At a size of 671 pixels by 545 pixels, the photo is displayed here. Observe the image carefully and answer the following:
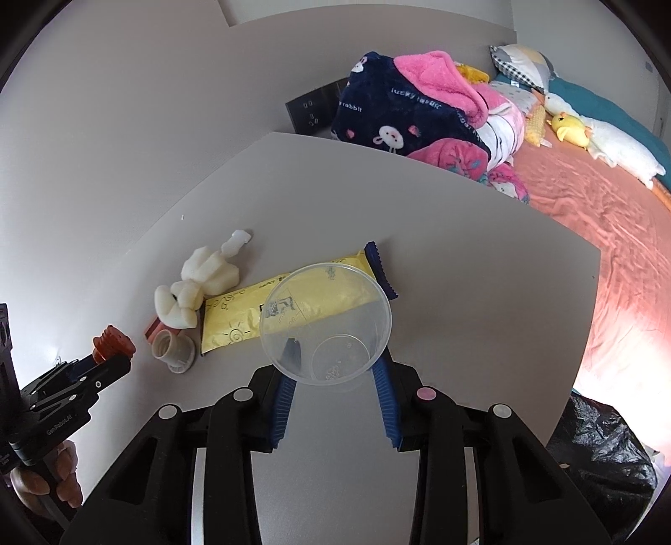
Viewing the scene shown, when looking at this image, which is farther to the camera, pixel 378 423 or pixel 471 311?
pixel 471 311

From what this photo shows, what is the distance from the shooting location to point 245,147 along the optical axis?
372 millimetres

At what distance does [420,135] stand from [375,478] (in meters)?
0.417

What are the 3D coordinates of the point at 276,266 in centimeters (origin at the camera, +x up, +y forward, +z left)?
(1.3, 20.7, 4.8)

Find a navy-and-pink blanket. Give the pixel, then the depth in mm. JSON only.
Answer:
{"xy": [402, 109], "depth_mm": 331}

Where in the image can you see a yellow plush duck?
[568, 127]

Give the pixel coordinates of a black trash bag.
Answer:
(604,444)

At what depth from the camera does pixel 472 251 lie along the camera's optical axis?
0.566ft

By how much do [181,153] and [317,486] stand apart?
1.381 ft

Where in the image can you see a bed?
(595, 218)

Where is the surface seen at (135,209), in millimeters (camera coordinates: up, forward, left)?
(108, 285, 296)

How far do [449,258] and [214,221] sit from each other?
9.89 inches

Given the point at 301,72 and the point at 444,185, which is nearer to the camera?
the point at 444,185

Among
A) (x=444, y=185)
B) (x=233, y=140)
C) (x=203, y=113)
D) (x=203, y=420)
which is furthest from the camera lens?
(x=233, y=140)

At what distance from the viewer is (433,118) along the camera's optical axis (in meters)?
0.314

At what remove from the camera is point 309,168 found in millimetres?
281

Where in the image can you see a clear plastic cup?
(325, 323)

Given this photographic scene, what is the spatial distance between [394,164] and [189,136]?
0.296 meters

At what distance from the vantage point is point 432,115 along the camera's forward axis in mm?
313

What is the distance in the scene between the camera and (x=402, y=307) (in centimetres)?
16.4

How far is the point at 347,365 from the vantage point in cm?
14.2

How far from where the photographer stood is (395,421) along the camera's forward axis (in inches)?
2.80
